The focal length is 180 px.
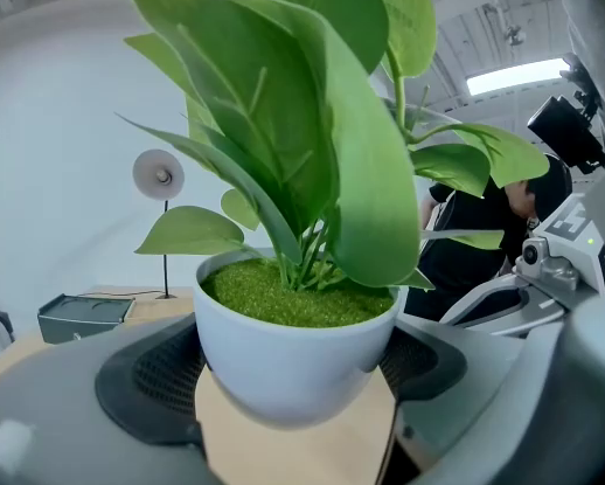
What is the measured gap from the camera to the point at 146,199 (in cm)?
61.1

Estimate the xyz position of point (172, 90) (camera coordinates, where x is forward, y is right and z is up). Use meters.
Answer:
(0.585, -0.660, 0.786)

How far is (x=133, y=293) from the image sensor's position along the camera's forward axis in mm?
520

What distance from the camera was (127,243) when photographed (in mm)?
575

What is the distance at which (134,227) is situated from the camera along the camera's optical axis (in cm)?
58.9

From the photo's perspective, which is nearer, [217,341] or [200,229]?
[217,341]

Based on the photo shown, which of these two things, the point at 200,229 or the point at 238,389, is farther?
the point at 200,229

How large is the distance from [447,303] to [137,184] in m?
1.155

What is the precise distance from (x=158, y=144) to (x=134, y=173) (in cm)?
48.1

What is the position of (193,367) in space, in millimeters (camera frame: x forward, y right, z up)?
(62, -48, -58)

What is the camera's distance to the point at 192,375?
0.198 ft

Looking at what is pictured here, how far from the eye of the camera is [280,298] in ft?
0.238

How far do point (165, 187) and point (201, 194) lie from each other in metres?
0.372

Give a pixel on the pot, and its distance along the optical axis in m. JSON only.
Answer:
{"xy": [289, 354], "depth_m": 0.043}

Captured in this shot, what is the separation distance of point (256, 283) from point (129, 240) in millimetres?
897

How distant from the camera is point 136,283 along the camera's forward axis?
599 mm

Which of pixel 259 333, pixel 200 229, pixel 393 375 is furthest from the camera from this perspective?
pixel 200 229

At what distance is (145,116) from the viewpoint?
540 mm
